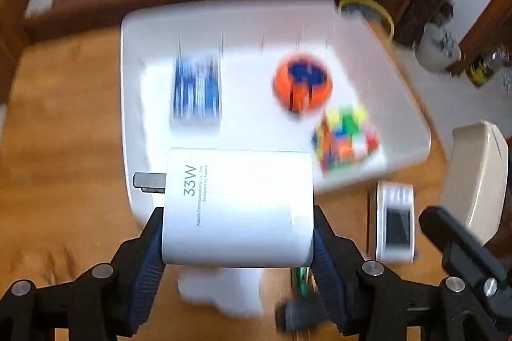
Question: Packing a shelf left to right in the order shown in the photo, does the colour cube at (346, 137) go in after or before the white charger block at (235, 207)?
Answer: after

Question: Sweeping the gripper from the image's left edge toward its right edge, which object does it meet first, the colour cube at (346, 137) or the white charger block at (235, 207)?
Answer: the white charger block

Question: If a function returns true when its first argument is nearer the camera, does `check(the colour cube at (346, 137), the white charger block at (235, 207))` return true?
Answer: no

